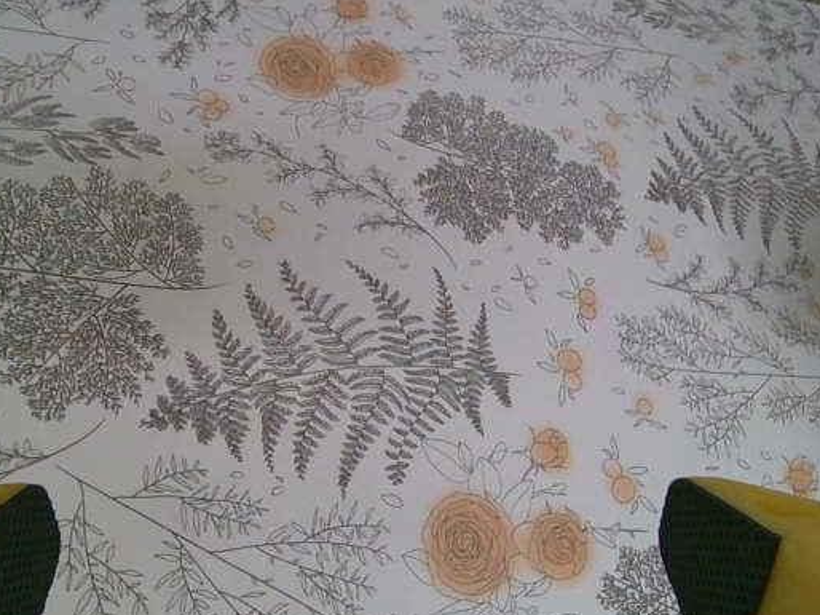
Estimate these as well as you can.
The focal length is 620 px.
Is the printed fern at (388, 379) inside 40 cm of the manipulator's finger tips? Yes.
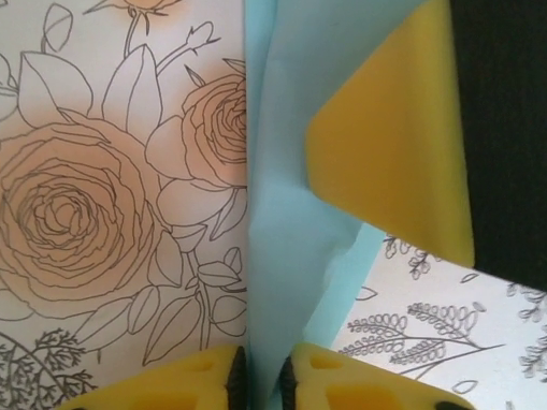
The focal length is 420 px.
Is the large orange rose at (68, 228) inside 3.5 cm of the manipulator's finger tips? No.
